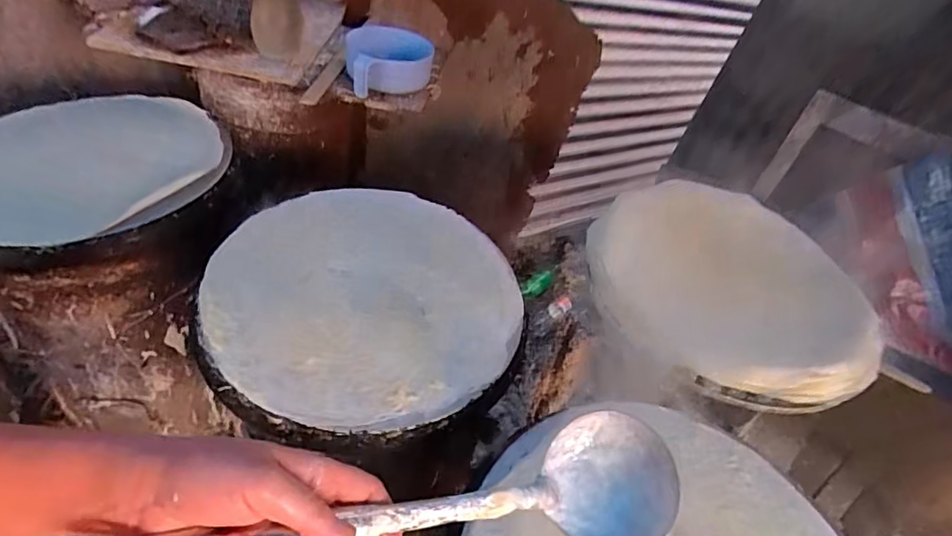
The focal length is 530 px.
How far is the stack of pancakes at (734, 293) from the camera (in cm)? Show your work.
Endpoints: (591, 224), (880, 369)
Physical span ≈ 42.1 cm
Apparent span = √((880 − 591)² + (369 − 224)²) = 323 px
Distance from the camera = focal length × physical span / apparent span = 530 × 42.1 / 323 = 69.1 cm
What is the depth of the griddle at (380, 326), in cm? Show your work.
Endpoints: (197, 309), (523, 309)
Physical span ≈ 39.6 cm
Apparent span = 523 − 197 = 326 px
Distance from the camera = focal length × physical span / apparent span = 530 × 39.6 / 326 = 64.4 cm
